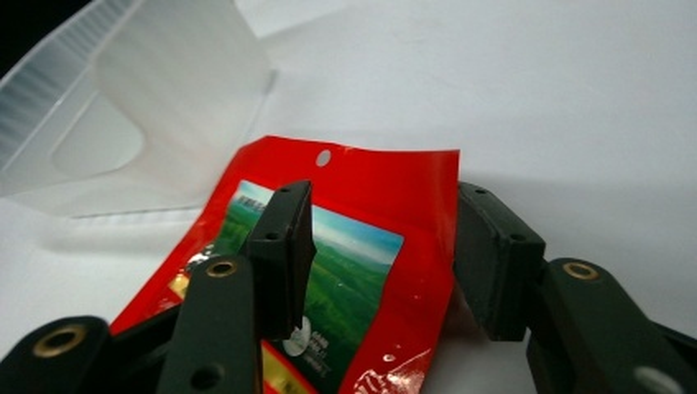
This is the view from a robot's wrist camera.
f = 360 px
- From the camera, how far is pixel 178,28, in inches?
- 7.1 inches
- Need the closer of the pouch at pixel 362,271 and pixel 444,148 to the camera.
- The pouch at pixel 362,271
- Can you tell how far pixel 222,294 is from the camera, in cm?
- 6.3 centimetres
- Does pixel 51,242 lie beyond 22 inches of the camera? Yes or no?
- No
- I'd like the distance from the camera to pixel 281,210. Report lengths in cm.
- 8.5 centimetres
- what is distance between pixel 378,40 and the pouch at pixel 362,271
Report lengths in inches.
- 6.5 inches
